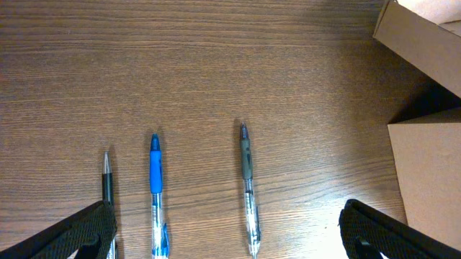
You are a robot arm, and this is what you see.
1. Lateral offset direction of the box at (418, 26) relative to the TCP: left or right?
Right
2. Please tell me if, in the camera image, the end effector must shift up or down to be aimed at the blue pen.
Down
3. Would the gripper have to move left or right to meet the blue pen?
Left
4. Looking at this wrist-camera photo, should the end effector go up or down to be pointed right at the box at (418, 26)?
Up
5. How far should the end effector advance along its axis to be level with the blue pen? Use millimetres.
85 mm
6. How deep is the box at (418, 26) relative to the fingertips, in the gripper's pointing direction? Use millimetres.
147 mm
